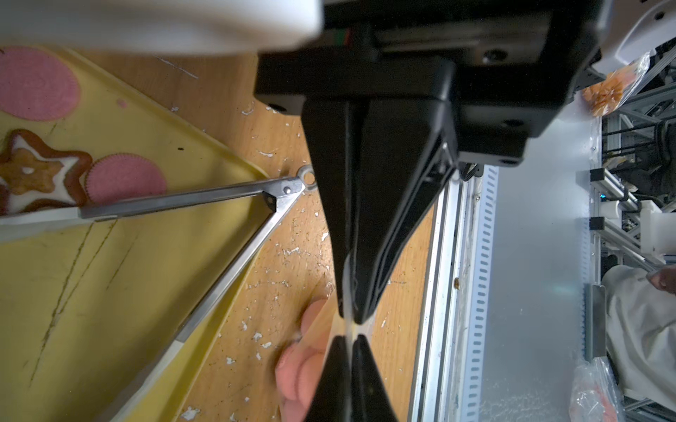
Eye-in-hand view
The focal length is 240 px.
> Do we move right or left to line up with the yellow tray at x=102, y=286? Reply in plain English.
Should be left.
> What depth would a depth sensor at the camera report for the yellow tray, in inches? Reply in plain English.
Somewhere near 6.4 inches.
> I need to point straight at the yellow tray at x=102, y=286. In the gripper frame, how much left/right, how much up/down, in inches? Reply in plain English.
Shift 6.6 inches left and 1.1 inches down.
